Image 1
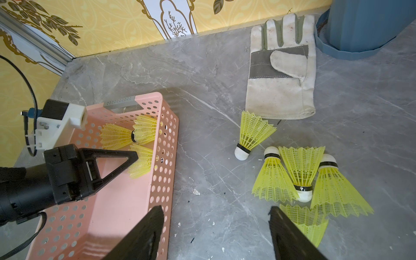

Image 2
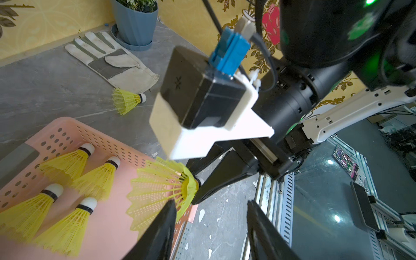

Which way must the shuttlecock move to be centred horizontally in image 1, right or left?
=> left
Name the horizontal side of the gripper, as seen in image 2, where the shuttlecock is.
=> left
